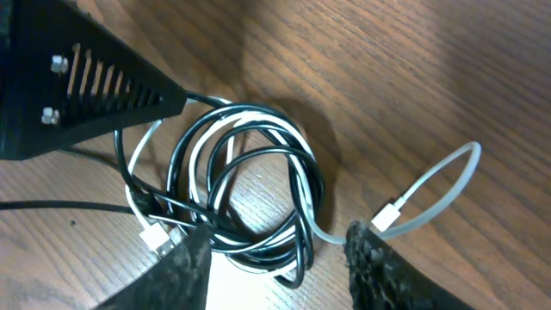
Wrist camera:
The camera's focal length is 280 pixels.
I need to know whether the coil at (250, 172) is less than 0.26m from the hand's fingertips.
yes

Report fingertip-to-white plug at (389, 214) range. (Unit: m) Number only.
0.112

